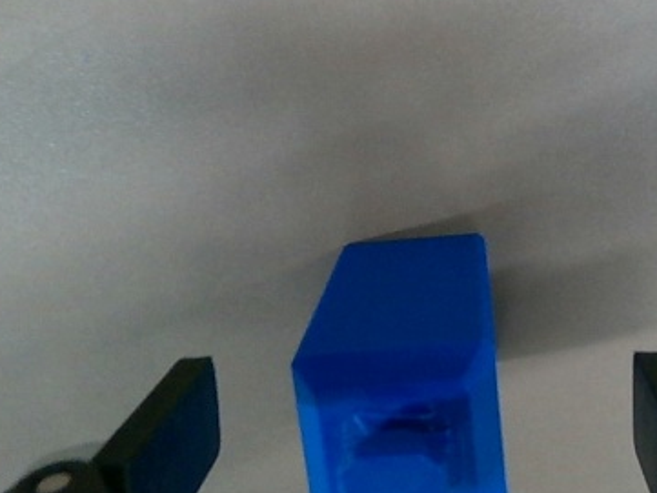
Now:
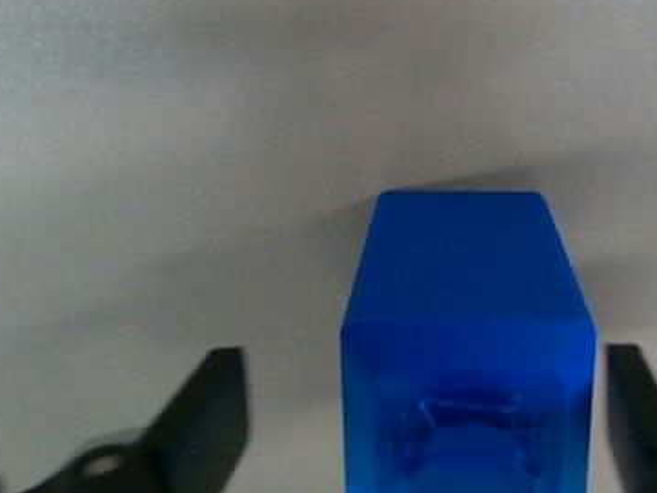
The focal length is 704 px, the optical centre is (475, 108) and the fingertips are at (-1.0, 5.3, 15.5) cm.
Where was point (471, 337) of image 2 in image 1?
[393, 361]
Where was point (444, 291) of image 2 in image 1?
[377, 325]
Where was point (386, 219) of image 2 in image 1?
[345, 268]
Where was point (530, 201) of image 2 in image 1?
[468, 242]
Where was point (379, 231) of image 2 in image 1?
[337, 279]
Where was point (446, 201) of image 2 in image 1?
[398, 248]
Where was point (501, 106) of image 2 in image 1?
[440, 163]
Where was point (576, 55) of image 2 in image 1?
[507, 112]
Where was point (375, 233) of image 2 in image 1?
[334, 280]
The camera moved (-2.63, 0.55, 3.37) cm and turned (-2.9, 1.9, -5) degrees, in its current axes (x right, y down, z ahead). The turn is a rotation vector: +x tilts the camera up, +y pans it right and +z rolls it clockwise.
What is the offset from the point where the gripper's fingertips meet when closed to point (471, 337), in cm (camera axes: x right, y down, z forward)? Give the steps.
Same point in image 1: (393, 361)
Lens distortion: small
Without the rotation = (393, 361) rotated by (2.9, -1.9, 5) degrees = (351, 314)
Shift in x = 351 - 471 = -120 px
Pixels from centre = 351 - 475 = -124 px
Depth = (focal length * move right - pixels from centre * move ahead) / shift = (704 * (-2.63) - (-124) * 3.37) / (-120) = (-1851.52 - (-417.88)) / (-120) = -1433.64 / (-120) = 11.9 cm
Right of the camera = (x - centre x) * depth / focal length = (471 - 475) * 11.9 / 704 = -0.1 cm
Down from the camera = (y - centre y) * depth / focal length = (337 - 108) * 11.9 / 704 = 3.9 cm
Offset = (right, down, depth) - fingertips = (-0.1, 3.9, 11.9) - (-1.0, 5.3, 15.5) = (0.9, -1.4, -3.6) cm
Between the fingers? no
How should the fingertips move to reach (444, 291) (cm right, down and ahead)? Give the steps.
Same point in image 1: (377, 325)
Lens distortion: small
Without the rotation = (377, 325) rotated by (2.9, -1.9, 5) degrees = (338, 277)
Shift in x = 338 - 444 = -106 px
Pixels from centre = 338 - 475 = -137 px
Depth = (focal length * move right - pixels from centre * move ahead) / shift = (704 * (-2.63) - (-137) * 3.37) / (-106) = (-1851.52 - (-461.69)) / (-106) = -1389.83 / (-106) = 13.1 cm
Right of the camera = (x - centre x) * depth / focal length = (444 - 475) * 13.1 / 704 = -0.6 cm
Down from the camera = (y - centre y) * depth / focal length = (291 - 108) * 13.1 / 704 = 3.4 cm
Offset = (right, down, depth) - fingertips = (-0.6, 3.4, 13.1) - (-1.0, 5.3, 15.5) = (0.4, -1.9, -2.4) cm
Between the fingers? no
